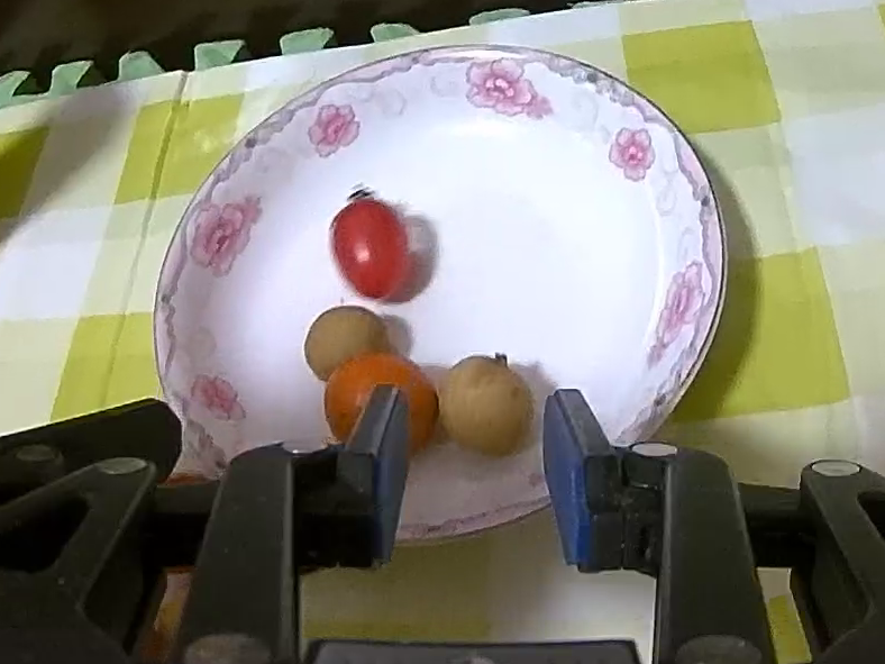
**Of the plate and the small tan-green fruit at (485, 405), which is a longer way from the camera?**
plate

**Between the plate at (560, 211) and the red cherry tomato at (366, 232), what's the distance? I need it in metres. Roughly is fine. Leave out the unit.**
0.07

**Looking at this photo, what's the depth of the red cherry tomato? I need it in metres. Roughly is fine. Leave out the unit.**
0.27

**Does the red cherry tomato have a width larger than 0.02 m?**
Yes.

